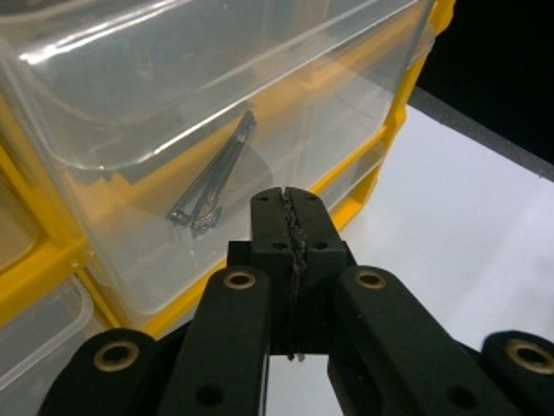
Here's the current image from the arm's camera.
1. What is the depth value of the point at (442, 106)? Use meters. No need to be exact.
1.44 meters
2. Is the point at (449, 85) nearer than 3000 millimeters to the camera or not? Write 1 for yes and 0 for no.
1
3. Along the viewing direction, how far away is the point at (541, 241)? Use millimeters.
403 millimeters
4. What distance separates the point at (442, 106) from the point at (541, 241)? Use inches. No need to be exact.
46 inches
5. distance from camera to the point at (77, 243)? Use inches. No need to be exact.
4 inches
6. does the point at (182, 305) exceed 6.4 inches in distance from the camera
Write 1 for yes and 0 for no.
1
